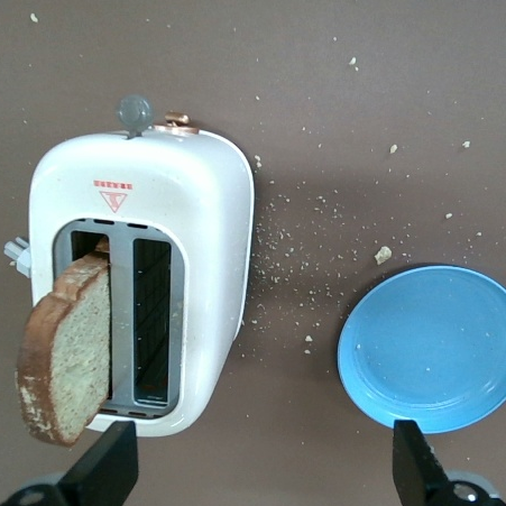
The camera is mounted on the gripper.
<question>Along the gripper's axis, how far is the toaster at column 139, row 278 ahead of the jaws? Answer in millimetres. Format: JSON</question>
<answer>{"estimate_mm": 140}</answer>
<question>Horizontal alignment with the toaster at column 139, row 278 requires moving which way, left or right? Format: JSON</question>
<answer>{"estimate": "left"}</answer>
